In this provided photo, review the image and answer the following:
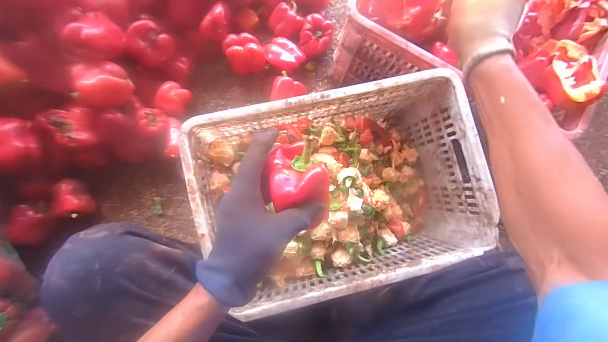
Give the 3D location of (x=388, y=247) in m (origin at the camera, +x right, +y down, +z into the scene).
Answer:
(0.192, 0.174, 0.596)

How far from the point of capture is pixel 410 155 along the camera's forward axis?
63.5cm

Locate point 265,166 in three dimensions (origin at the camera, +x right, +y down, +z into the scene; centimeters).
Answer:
(-4.3, -0.5, 29.6)

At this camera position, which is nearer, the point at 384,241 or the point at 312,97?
the point at 312,97

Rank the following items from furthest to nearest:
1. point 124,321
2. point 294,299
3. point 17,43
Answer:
point 17,43, point 294,299, point 124,321

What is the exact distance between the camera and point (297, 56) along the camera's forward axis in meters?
0.69

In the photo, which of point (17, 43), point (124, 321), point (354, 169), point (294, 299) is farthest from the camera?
point (17, 43)

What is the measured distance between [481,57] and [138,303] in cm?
49.6

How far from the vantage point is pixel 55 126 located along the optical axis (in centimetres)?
58.3

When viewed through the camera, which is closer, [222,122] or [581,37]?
[222,122]

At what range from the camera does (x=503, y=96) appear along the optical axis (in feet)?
0.95

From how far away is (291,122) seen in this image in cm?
55.9

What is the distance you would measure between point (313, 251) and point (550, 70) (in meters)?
0.57

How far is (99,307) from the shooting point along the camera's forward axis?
0.30 metres

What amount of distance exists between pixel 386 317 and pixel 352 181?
25.9 centimetres

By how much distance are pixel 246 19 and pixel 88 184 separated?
61.7 cm

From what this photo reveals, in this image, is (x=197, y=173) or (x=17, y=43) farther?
(x=17, y=43)

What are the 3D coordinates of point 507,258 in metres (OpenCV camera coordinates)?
(0.291, 0.126, 0.375)

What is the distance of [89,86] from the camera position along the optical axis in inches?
21.98

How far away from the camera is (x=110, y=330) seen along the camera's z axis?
1.000 ft

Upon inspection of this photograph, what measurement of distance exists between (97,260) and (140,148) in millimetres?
472

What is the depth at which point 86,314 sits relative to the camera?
293 mm

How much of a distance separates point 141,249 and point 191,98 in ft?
1.65
